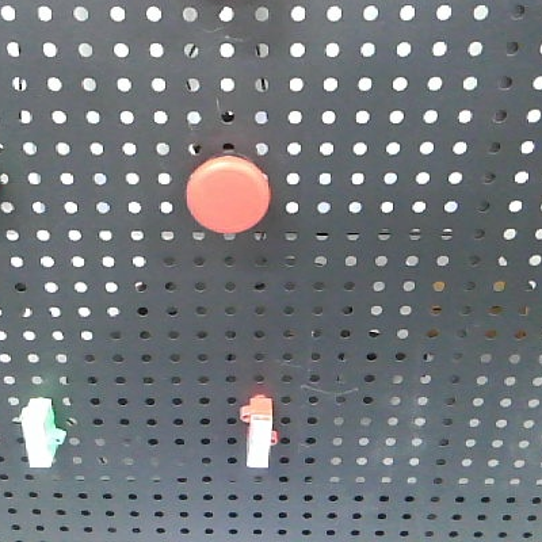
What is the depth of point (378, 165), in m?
0.321
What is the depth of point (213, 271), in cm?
35.0
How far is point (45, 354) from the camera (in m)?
0.374
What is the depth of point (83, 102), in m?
0.308
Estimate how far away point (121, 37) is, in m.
0.296
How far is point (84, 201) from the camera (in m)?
0.331
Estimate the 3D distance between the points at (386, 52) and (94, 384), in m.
0.243
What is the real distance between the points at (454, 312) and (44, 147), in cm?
23.1
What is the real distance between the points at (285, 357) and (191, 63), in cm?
17.2
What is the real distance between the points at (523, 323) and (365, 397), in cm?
9.8
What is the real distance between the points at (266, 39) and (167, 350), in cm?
17.9
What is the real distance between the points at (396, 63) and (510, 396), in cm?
21.2
